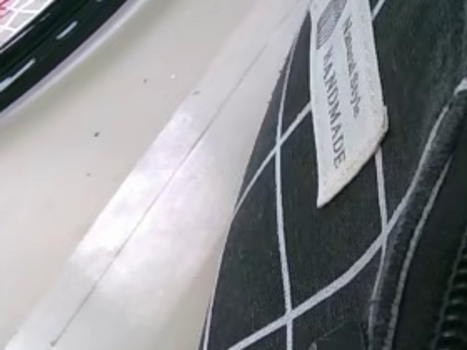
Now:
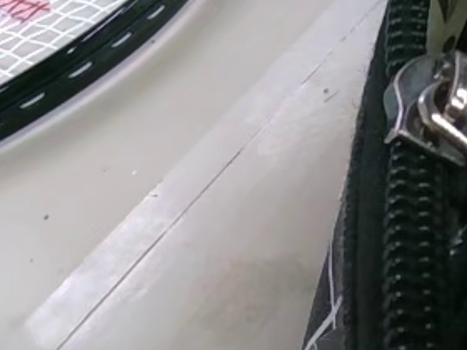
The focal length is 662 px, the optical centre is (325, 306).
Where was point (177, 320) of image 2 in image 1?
[234, 195]
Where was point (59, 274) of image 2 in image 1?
[116, 179]
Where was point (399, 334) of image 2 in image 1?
on the gripper
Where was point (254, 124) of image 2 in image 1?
[284, 4]
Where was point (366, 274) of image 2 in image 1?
on the gripper
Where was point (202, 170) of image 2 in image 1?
[239, 58]
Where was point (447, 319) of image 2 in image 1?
on the gripper
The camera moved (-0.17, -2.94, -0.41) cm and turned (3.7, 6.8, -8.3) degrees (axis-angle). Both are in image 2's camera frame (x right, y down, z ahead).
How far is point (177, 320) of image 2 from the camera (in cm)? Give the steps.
In image 1: (234, 195)
Lens distortion: small
Without the rotation = (234, 195) rotated by (-3.7, -6.8, 8.3) degrees = (168, 219)
Shift in y = 219 - 320 = -101 px
Pixels from centre = 219 - 306 = -87 px
Depth = (focal length * move down - pixels from centre * move ahead) / shift = (662 * (-2.94) - (-87) * (-0.41)) / (-101) = (-1946.28 - 35.67) / (-101) = -1981.95 / (-101) = 19.6 cm
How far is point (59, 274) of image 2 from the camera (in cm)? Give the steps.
In image 1: (116, 179)
Lens distortion: small
Without the rotation = (116, 179) rotated by (-3.7, -6.8, 8.3) degrees = (48, 183)
Shift in y = 183 - 274 = -91 px
Pixels from centre = 183 - 306 = -123 px
Depth = (focal length * move down - pixels from centre * move ahead) / shift = (662 * (-2.94) - (-123) * (-0.41)) / (-91) = (-1946.28 - 50.43) / (-91) = -1996.71 / (-91) = 21.9 cm
